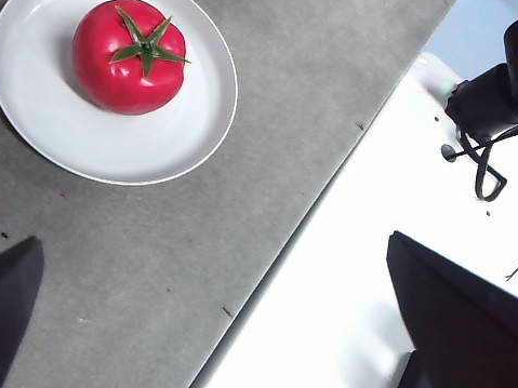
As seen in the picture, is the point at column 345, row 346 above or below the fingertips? below
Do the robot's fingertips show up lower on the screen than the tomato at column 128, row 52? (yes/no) yes
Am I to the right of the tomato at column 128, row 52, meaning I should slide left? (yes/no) yes
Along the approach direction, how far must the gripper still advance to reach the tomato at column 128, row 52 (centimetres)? ~22.7 centimetres
